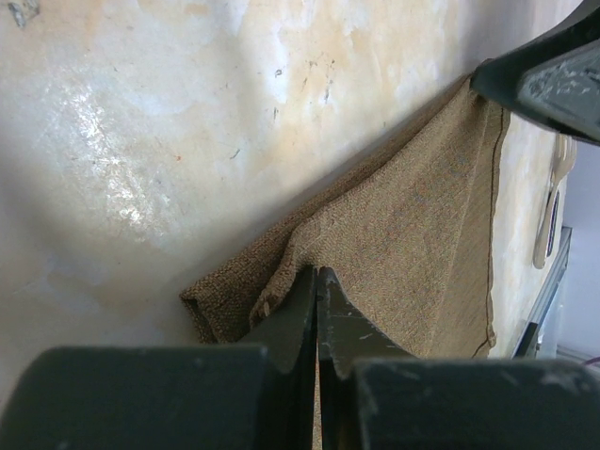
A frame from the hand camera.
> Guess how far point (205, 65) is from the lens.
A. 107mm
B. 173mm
A
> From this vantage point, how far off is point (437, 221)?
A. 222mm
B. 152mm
A
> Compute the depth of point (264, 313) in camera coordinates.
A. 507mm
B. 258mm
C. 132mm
C
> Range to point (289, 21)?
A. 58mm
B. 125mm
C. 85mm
B
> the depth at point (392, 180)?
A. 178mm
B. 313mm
A
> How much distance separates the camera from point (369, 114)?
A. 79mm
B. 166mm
B
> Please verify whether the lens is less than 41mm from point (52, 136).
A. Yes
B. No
B
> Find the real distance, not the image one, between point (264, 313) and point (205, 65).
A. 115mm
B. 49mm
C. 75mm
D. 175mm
C
